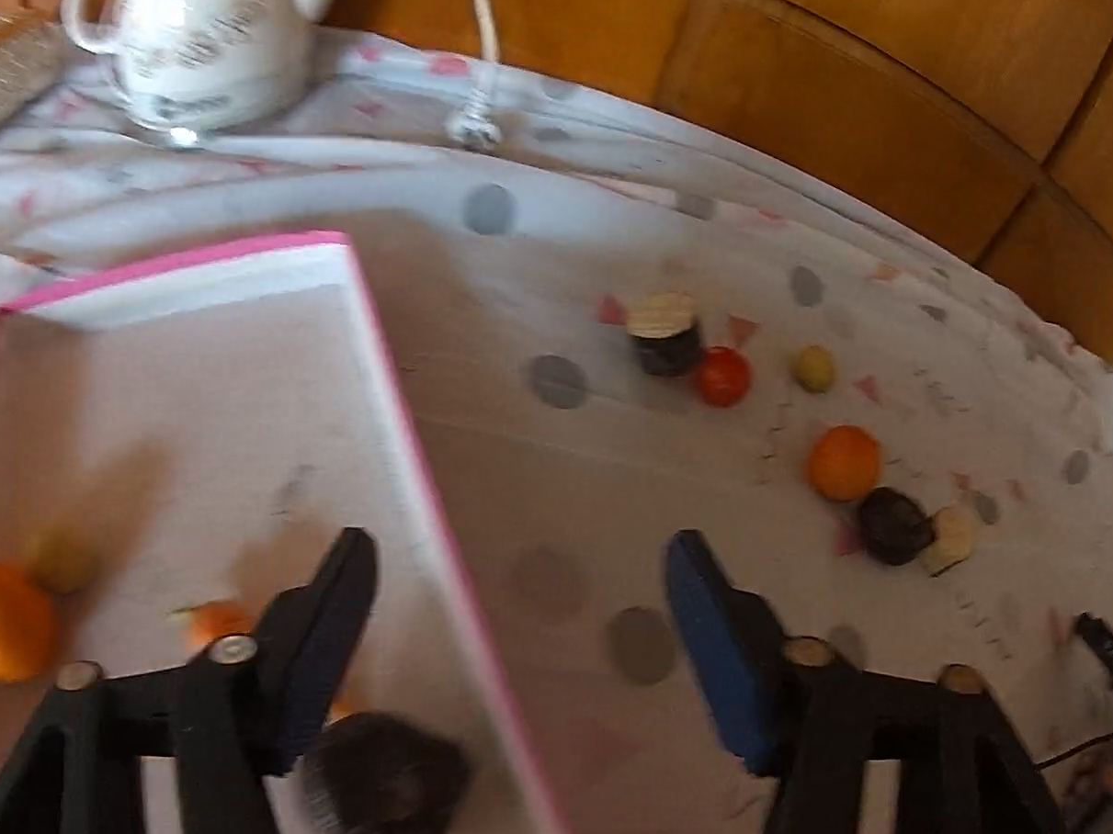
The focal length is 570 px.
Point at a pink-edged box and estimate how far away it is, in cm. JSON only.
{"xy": [310, 422], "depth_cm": 21.4}
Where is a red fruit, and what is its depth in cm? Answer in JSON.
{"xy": [723, 376], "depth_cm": 26.1}
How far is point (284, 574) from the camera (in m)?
0.176
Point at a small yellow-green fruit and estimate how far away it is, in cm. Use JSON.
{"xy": [64, 562], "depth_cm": 13.9}
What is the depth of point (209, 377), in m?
0.215
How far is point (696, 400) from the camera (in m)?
0.271
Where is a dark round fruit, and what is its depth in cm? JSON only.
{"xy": [386, 783], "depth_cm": 12.0}
